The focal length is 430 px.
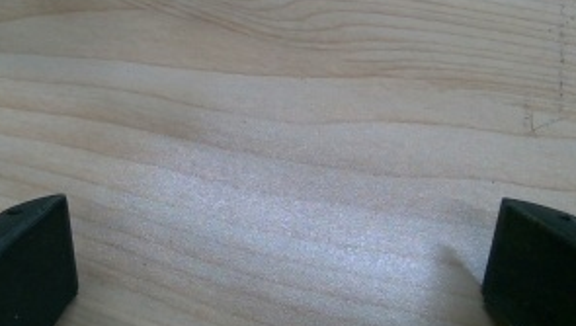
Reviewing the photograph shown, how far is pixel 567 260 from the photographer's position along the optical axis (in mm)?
75

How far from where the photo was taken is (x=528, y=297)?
0.274ft

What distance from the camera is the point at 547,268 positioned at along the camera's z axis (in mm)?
79

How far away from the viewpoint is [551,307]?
7.8 cm

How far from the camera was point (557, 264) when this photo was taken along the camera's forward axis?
77 mm

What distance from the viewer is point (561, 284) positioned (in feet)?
0.250

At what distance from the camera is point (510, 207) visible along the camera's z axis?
0.288 ft
